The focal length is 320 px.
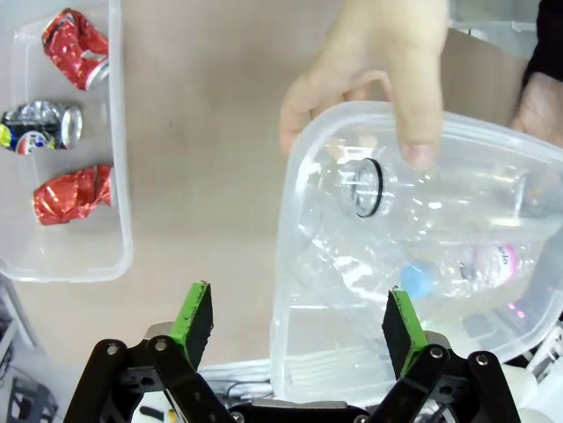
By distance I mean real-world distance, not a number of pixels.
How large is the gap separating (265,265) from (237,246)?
0.055 meters

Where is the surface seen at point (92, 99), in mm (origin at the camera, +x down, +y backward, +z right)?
(-143, -327, -232)

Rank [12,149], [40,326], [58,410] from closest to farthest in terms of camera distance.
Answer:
[12,149] < [40,326] < [58,410]

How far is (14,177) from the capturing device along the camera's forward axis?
13.20 inches

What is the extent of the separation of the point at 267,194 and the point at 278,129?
8.8 cm

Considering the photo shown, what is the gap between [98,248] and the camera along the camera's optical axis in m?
0.410

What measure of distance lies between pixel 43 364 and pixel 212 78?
222.1 cm

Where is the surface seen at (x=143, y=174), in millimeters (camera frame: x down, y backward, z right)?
(-53, -383, -177)

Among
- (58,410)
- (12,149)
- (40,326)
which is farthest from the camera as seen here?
(58,410)

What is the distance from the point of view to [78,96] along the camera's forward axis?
320 mm

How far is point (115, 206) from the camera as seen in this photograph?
0.391m

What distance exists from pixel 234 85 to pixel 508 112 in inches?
18.99

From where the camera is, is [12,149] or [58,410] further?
[58,410]

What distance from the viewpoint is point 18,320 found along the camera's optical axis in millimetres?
1350

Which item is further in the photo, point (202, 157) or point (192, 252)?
point (192, 252)

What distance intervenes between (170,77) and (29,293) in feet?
1.399

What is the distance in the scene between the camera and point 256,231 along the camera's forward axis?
1.481 feet

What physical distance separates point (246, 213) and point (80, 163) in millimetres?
238

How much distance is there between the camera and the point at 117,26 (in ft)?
0.956

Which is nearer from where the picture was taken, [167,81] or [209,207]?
[167,81]

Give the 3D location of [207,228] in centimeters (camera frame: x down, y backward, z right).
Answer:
(1.7, -43.4, -10.3)

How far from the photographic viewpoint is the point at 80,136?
342 mm

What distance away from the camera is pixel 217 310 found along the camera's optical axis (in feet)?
1.633
